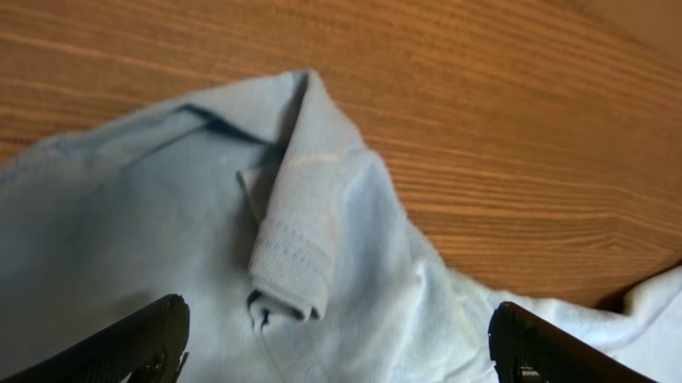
<question>Starting from the current fingertip position, how should the arm move in the gripper frame to reach the cloth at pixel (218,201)?
(A) right 44mm, then up 14mm, then forward 40mm
(B) left 44mm, then up 14mm, then forward 40mm</question>
<answer>B</answer>
